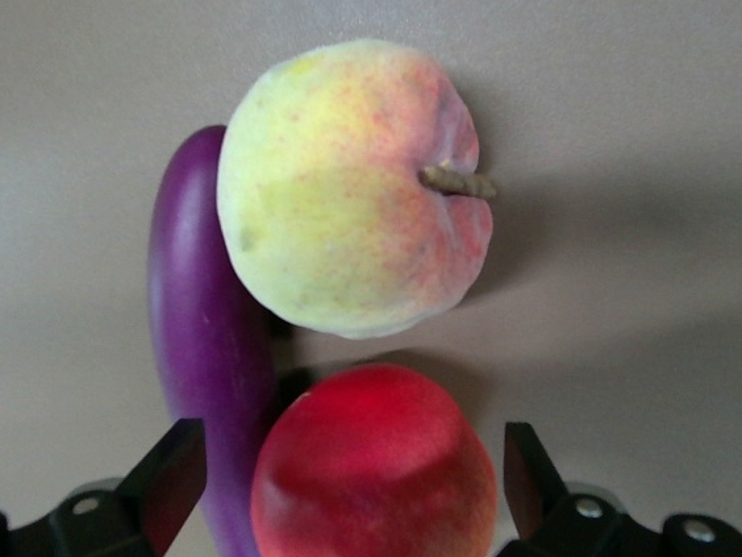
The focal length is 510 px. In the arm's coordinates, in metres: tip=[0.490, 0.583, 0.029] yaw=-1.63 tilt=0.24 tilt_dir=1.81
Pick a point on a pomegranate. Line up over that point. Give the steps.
Pomegranate: pixel (378, 464)
Going straight down, the gripper lands at: (359, 433)
Offset right in the image ≈ 0.013 m
Offset up in the image ≈ 0.008 m (as if seen from straight overhead; perspective puts the point's pixel below the landing spot)
Image right, in the arm's axes = (cos(yaw), sin(yaw)) = (cos(-1.63), sin(-1.63)) = (-0.059, -0.998)
Image up, in the arm's axes = (-sin(yaw), cos(yaw)) = (0.998, -0.059)
Move = offset right · image right + offset up · image up = 0.013 · (-0.059, -0.998) + 0.008 · (0.998, -0.059) = (0.007, -0.013) m
New position = tip + move = (0.490, 0.583) + (0.007, -0.013) = (0.497, 0.570) m
Length of the move = √(0.007² + (-0.013)²) = 0.015 m
Lined up before moving (within 0.02 m)? 0.015 < 0.02, so yes
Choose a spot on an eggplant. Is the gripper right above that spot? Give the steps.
Eggplant: pixel (203, 327)
Going straight down, the gripper lands at: (359, 433)
Offset right in the image ≈ -0.050 m
Offset up in the image ≈ 0.034 m
Image right, in the arm's axes = (cos(yaw), sin(yaw)) = (cos(-1.63), sin(-1.63)) = (-0.059, -0.998)
Image up, in the arm's axes = (-sin(yaw), cos(yaw)) = (0.998, -0.059)
Move = offset right · image right + offset up · image up = -0.050 · (-0.059, -0.998) + 0.034 · (0.998, -0.059) = (0.037, 0.048) m
New position = tip + move = (0.490, 0.583) + (0.037, 0.048) = (0.527, 0.631) m
Length of the move = √(0.037² + 0.048²) = 0.061 m
Lined up (within 0.02 m)? 0.061 ≥ 0.02, so no
